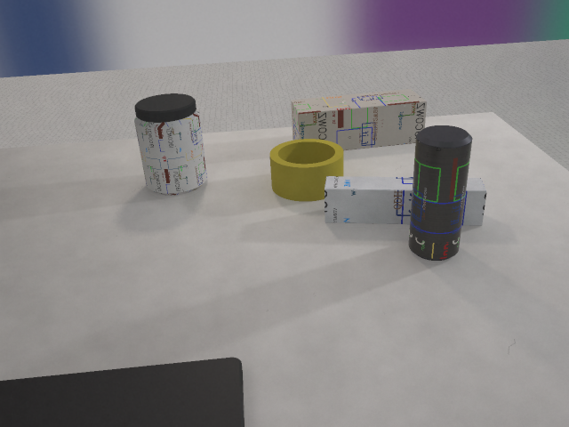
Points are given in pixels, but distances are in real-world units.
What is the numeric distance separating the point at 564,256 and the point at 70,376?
0.492m

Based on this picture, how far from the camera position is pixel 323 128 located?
835mm

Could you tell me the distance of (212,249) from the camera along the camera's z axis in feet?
2.053

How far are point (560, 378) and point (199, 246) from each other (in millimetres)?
382

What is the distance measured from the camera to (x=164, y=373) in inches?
17.48

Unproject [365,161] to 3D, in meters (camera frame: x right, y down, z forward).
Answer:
(0.120, -0.077, 0.819)

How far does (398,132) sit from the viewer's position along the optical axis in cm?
85.8

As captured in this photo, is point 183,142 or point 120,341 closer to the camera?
point 120,341

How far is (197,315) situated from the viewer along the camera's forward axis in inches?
20.66

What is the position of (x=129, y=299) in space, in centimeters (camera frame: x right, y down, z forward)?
(-15.5, 8.5, 55.2)

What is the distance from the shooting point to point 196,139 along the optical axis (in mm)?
732

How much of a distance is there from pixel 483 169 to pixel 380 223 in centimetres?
21.5

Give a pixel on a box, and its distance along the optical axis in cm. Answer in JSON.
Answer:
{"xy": [388, 200], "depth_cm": 64.1}

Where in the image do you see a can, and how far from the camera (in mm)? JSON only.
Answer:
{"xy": [438, 191], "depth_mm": 542}

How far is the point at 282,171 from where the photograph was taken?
0.709 m

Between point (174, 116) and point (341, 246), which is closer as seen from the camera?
point (341, 246)

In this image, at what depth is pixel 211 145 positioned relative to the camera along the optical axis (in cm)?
90.5

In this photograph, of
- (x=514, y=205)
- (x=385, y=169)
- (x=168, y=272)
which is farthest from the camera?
(x=385, y=169)

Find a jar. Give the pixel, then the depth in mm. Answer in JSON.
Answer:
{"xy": [171, 143], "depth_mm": 710}

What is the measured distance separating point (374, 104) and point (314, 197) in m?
0.214
